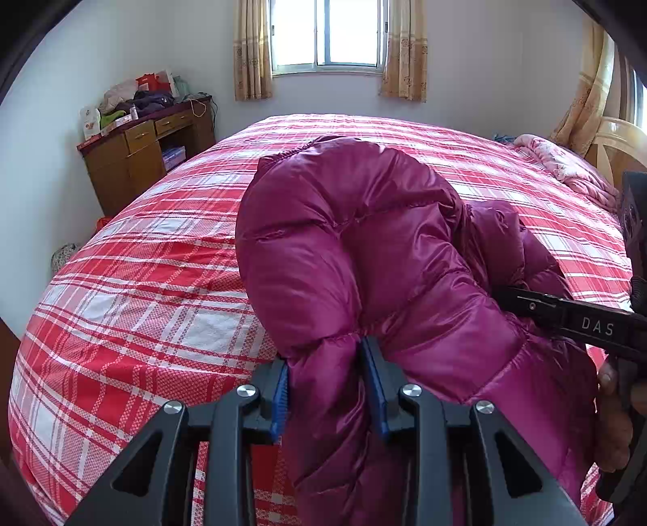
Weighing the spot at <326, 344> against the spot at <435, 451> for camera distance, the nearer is the spot at <435, 451>.
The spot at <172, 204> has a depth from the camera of 360 mm.
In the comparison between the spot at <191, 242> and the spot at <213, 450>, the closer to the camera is the spot at <213, 450>.
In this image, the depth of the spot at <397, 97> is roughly 1568 mm.
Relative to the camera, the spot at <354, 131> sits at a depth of 743 mm.
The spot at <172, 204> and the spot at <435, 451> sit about 462 mm from each other.
